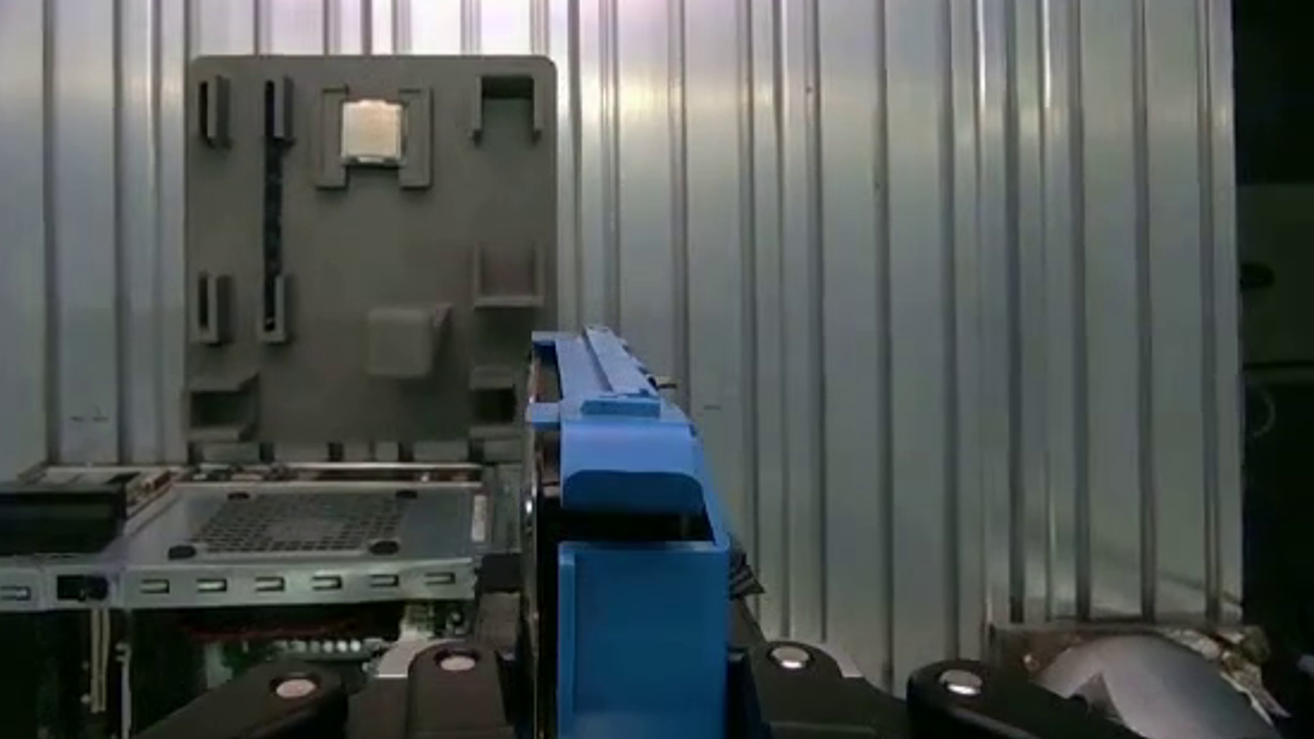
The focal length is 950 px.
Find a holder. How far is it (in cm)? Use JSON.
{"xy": [373, 249], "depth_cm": 53.4}
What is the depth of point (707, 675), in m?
0.115
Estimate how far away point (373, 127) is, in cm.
52.3
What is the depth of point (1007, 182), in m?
0.560
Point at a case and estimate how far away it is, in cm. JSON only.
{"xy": [149, 544], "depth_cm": 38.9}
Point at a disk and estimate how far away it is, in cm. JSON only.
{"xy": [623, 582], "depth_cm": 11.6}
